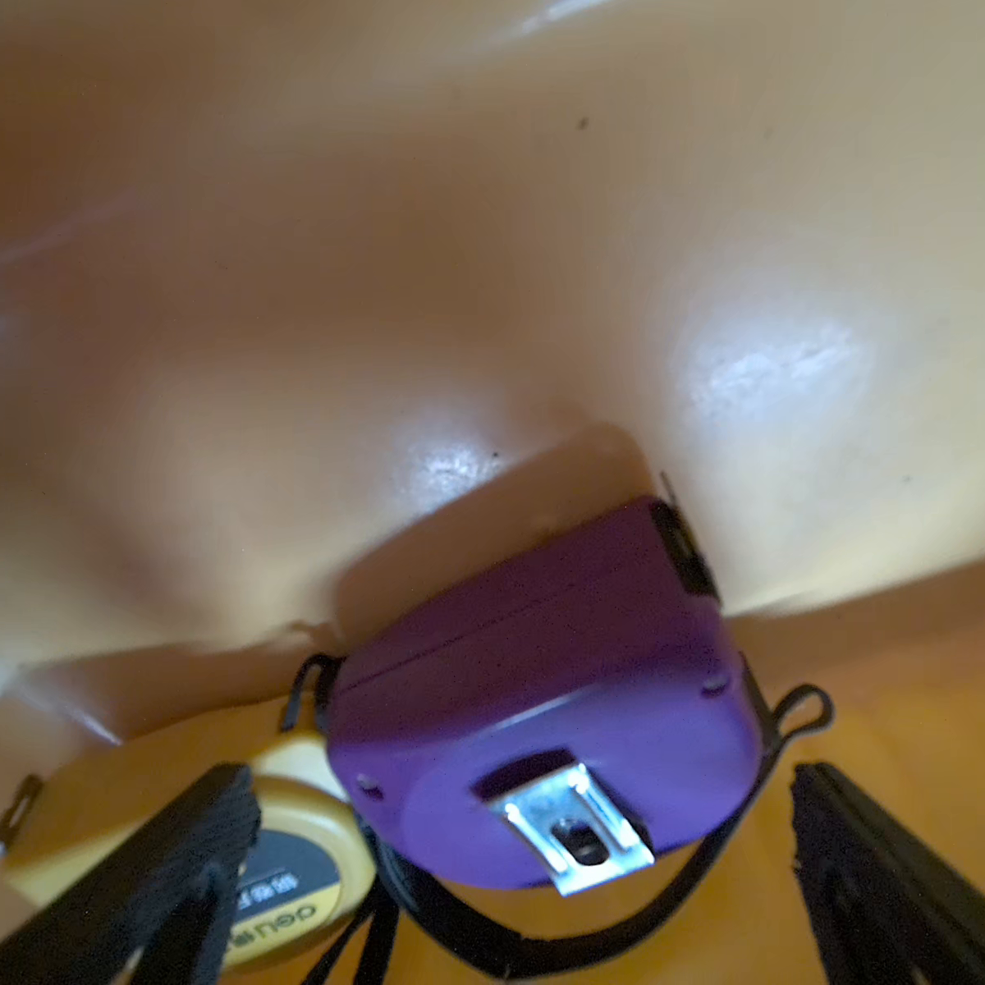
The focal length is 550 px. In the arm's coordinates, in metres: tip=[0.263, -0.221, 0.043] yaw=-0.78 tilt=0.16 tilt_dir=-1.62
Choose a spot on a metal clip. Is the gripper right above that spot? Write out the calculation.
Metal clip: at (588, 846)
Going straight down, the gripper lands at: (508, 792)
Offset right in the image ≈ 0.013 m
Offset up in the image ≈ -0.009 m
Image right, in the arm's axes = (cos(yaw), sin(yaw)) = (cos(-0.78), sin(-0.78)) = (0.711, -0.703)
Image up, in the arm's axes = (-sin(yaw), cos(yaw)) = (0.703, 0.711)
Move = offset right × image right + offset up × image up = 0.013 × (0.711, -0.703) + (-0.009) × (0.703, 0.711) = (0.003, -0.016) m
Target = tip + move = (0.263, -0.221) + (0.003, -0.016) = (0.266, -0.237) m
Length of the move = √(0.003² + (-0.016)²) = 0.016 m
Lined up (within 0.02 m)? 0.016 < 0.02, so yes
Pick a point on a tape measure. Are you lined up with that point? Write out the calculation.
Tape measure: at (69, 818)
Going straight down, the gripper lands at: (508, 792)
Offset right in the image ≈ -0.079 m
Offset up in the image ≈ -0.007 m
Image right, in the arm's axes = (cos(yaw), sin(yaw)) = (cos(-0.78), sin(-0.78)) = (0.711, -0.703)
Image up, in the arm's axes = (-sin(yaw), cos(yaw)) = (0.703, 0.711)
Move = offset right × image right + offset up × image up = -0.079 × (0.711, -0.703) + (-0.007) × (0.703, 0.711) = (-0.061, 0.051) m
Target = tip + move = (0.263, -0.221) + (-0.061, 0.051) = (0.202, -0.170) m
Length of the move = √((-0.061)² + 0.051²) = 0.080 m
Lined up (within 0.02 m)? 0.080 ≥ 0.02, so no
